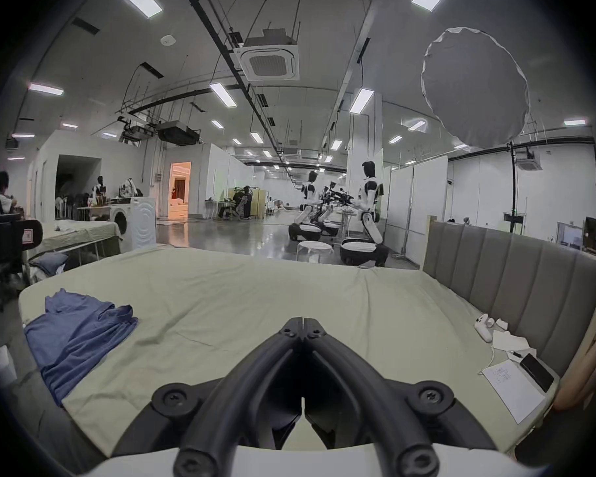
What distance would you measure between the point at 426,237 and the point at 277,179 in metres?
7.681

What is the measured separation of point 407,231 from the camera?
313.5 cm

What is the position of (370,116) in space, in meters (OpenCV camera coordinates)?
(2.521, -4.333, 5.393)

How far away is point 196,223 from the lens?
595.7 centimetres

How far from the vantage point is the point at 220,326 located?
1.450ft

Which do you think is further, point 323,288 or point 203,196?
point 203,196

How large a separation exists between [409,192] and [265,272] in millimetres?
3351

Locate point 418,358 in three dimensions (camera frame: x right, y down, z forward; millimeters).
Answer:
(299, 298, 336)

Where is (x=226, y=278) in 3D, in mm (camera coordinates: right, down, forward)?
(-313, 174, 764)

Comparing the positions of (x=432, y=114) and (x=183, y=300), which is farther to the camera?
(x=432, y=114)

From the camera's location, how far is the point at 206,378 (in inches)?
10.50

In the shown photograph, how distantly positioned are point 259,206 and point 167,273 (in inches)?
288.93

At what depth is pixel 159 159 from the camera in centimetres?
608.1

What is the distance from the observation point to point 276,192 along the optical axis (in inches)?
316.73

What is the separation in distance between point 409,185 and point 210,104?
27.348 feet

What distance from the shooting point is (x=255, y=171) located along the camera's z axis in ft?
26.111

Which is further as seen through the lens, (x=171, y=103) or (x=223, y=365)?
(x=171, y=103)

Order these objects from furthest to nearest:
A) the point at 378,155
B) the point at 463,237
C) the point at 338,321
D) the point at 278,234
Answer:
1. the point at 278,234
2. the point at 378,155
3. the point at 463,237
4. the point at 338,321

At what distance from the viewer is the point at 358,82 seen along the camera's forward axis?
4618mm

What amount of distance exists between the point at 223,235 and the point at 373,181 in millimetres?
3659

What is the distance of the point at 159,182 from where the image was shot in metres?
6.335

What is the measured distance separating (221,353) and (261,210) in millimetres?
7782

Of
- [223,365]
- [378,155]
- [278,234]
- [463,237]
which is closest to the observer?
[223,365]
